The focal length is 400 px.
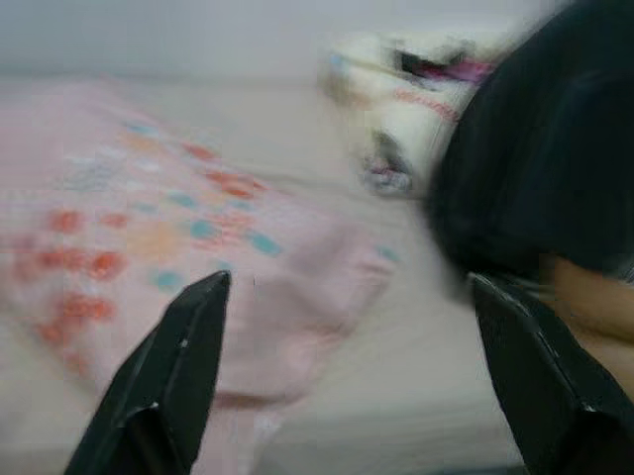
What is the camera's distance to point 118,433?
0.202 feet

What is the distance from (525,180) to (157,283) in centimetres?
43.5

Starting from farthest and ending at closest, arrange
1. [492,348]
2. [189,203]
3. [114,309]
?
[189,203], [114,309], [492,348]

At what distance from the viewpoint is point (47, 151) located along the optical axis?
1.639 feet

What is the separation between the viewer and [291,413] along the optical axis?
47.5cm

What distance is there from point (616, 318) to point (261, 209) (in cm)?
44.2

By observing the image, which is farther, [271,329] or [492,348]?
[271,329]

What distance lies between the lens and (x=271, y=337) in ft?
1.504

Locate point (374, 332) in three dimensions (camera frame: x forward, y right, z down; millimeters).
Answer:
(566, 81, 140)

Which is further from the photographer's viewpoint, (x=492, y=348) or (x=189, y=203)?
(x=189, y=203)

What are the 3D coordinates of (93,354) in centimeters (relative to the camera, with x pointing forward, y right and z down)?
(39.3, -21.8, 11.9)

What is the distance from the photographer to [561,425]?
0.070 m

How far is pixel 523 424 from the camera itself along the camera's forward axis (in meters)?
0.083

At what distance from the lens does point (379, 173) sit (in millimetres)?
783

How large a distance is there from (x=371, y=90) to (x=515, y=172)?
45.3cm

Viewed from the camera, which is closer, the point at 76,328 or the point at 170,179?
the point at 76,328

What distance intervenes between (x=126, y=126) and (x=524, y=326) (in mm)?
601

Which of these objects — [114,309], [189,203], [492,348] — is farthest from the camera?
[189,203]

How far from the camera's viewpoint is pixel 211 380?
0.093 m

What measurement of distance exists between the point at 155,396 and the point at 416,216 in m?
0.734

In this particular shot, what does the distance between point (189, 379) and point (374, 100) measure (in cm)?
85.7

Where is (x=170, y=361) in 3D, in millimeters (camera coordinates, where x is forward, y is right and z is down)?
(73, -26, 23)

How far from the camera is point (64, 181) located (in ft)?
1.542
